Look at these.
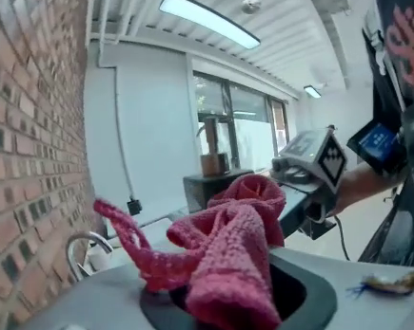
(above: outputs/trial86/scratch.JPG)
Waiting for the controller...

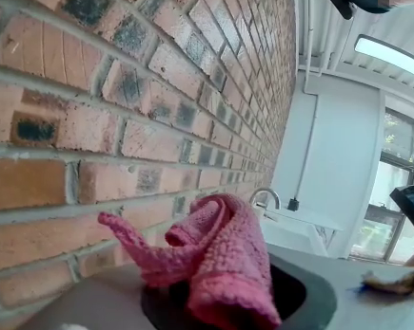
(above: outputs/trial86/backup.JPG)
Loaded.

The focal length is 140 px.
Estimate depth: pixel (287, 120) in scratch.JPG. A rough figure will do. 13 feet.
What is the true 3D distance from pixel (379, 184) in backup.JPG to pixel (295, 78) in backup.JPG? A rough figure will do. 7 feet.
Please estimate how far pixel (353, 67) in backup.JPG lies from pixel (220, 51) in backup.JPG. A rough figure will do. 8 feet.
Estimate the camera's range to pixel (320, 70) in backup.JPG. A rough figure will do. 4 feet.
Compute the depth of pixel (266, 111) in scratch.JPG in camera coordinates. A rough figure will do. 11 feet.
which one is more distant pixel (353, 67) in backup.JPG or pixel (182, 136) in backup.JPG Pixel (353, 67) in backup.JPG.
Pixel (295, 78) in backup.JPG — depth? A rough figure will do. 5 feet.
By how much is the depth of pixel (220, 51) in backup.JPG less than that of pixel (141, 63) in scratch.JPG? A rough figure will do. 4 feet.
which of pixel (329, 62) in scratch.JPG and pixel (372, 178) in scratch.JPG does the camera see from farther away Pixel (329, 62) in scratch.JPG.
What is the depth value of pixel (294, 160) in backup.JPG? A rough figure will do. 5 feet.
